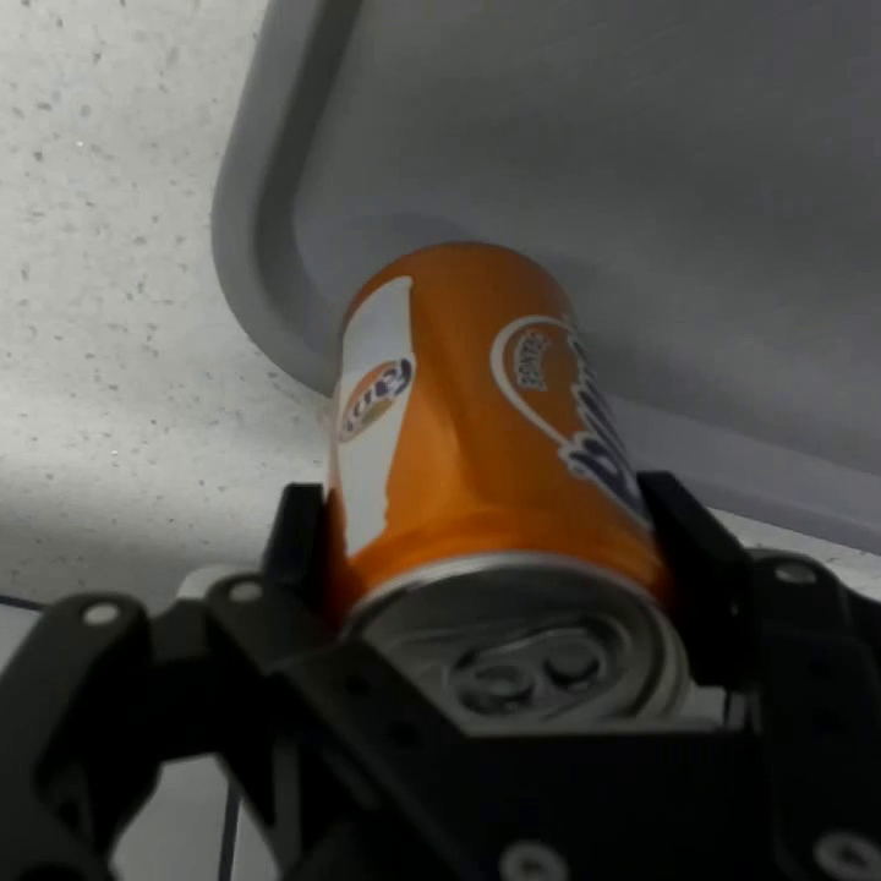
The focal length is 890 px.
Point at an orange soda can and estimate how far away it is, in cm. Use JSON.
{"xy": [496, 573], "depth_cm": 12.9}
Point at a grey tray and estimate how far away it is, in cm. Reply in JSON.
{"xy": [784, 173], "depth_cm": 22.6}
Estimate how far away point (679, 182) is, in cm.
23.0
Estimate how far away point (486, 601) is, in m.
0.133
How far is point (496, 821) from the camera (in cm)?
7.3
